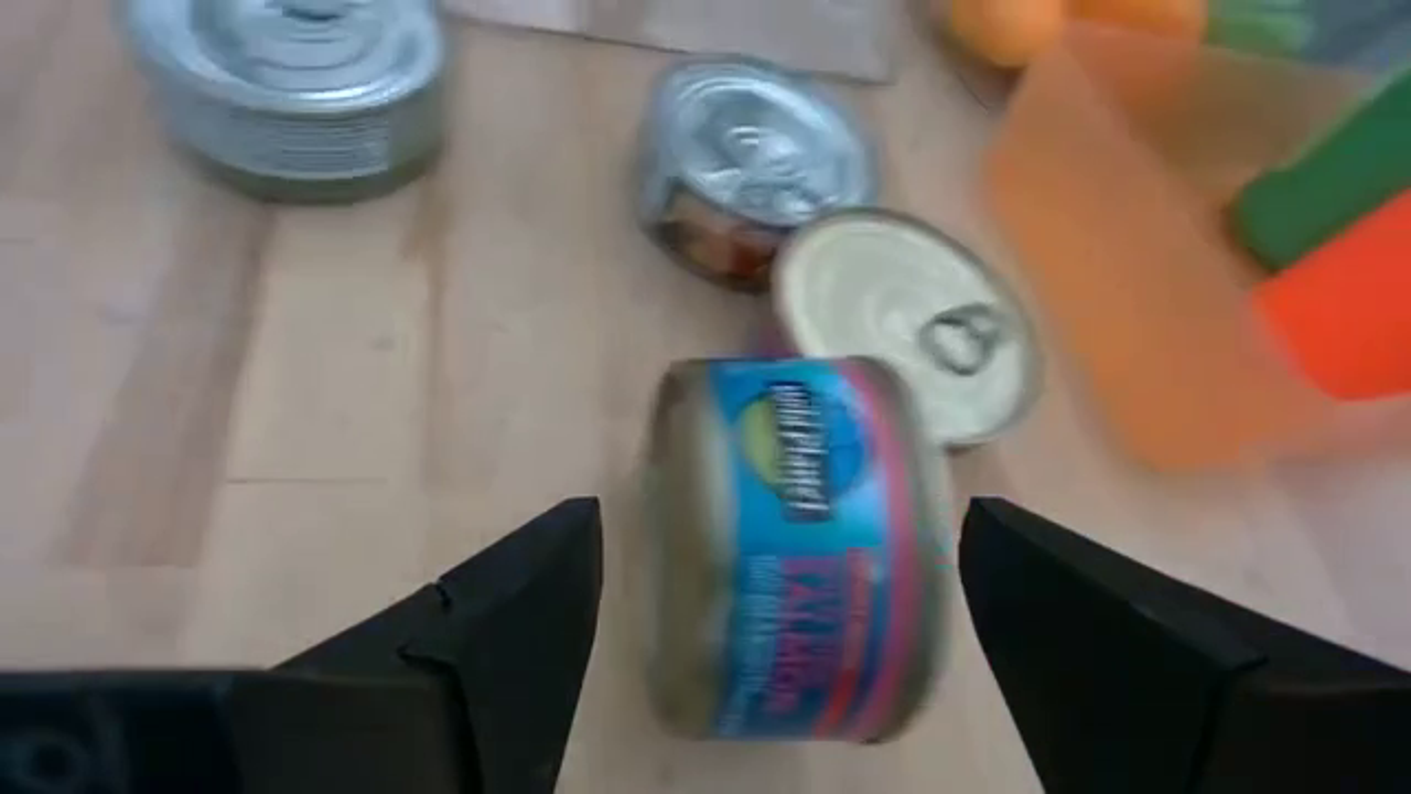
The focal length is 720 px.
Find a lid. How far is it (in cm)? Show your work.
Pixel: (889, 296)
Edge pixels: (792, 241), (1032, 398)
Apparent size = √((1032 - 792)² + (398 - 241)²) = 287 px
Physical size ≈ 8.3 cm
Depth = focal length · physical size / apparent size = 720 · 8.3 / 287 = 20.8 cm
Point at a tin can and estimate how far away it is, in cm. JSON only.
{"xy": [296, 80], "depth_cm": 19.6}
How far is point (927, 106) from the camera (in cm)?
35.8
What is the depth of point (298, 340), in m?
0.19
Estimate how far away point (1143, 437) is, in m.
0.27
